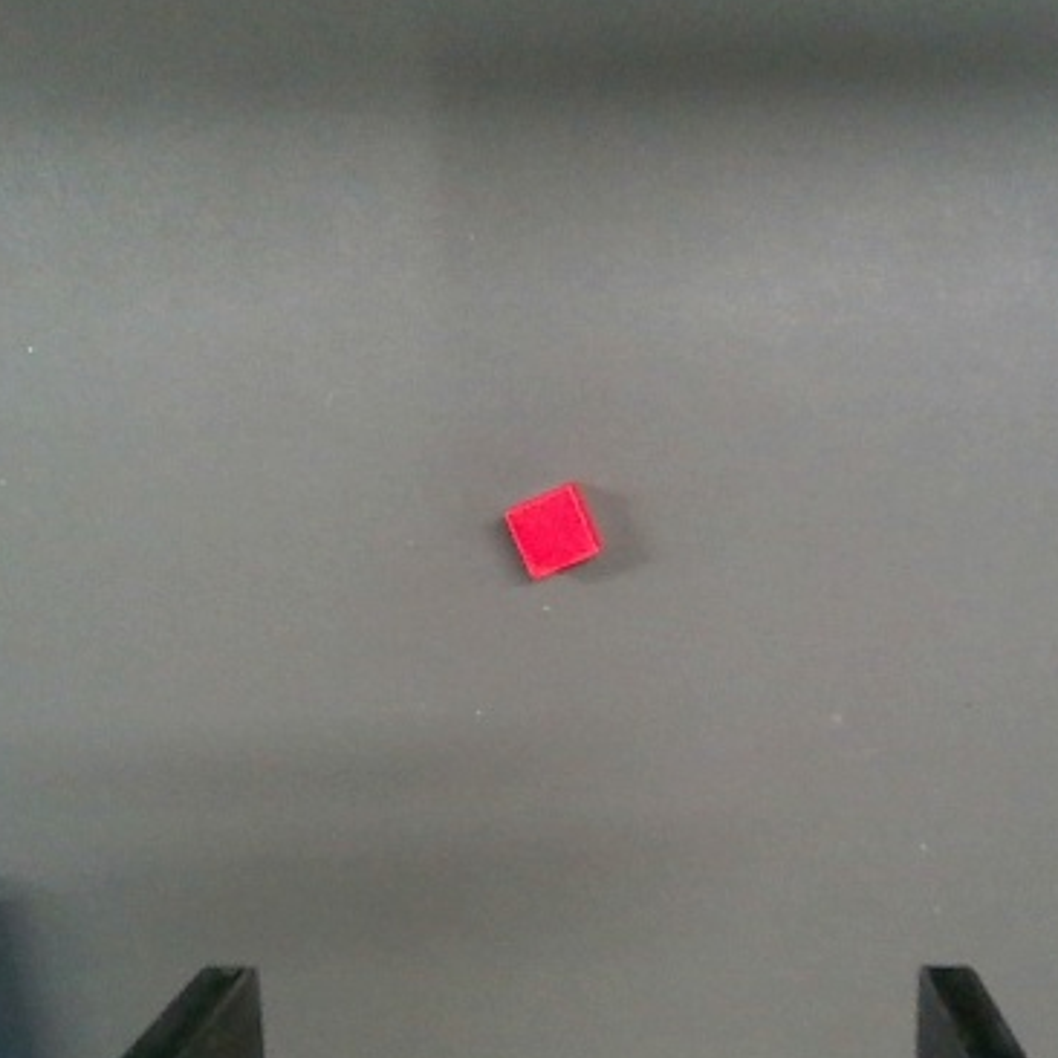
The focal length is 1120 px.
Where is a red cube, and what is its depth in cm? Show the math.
Pixel: (553, 530)
Edge pixels: (516, 548), (593, 515)
Apparent span = √((593 - 516)² + (548 - 515)²) = 84 px
True span ≈ 4.3 cm
Distance from the camera = focal length · true span / apparent span = 1120 · 4.3 / 84 = 57.3 cm
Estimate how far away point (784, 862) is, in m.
0.614
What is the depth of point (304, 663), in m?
0.597
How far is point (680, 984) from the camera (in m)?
0.624
